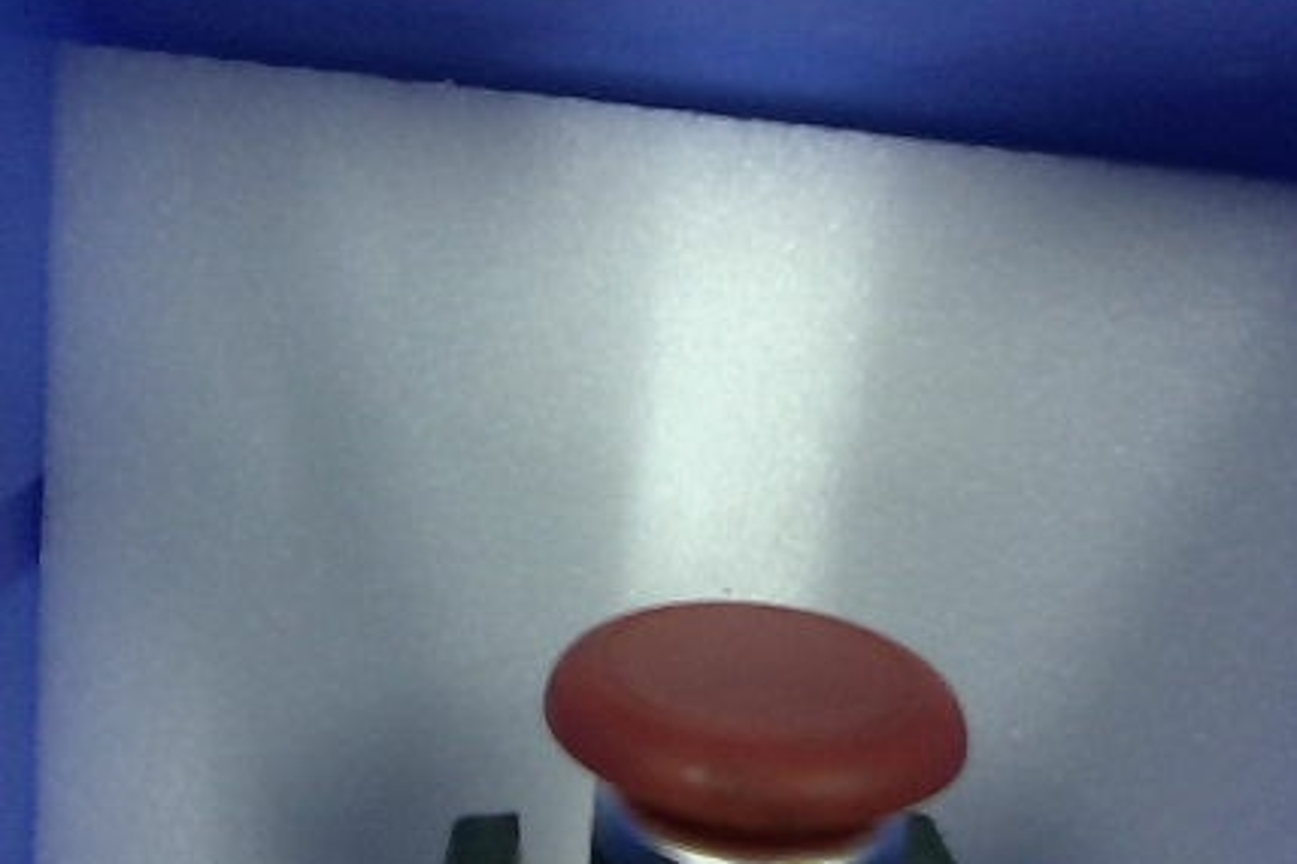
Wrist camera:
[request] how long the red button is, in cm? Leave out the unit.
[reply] 4.1
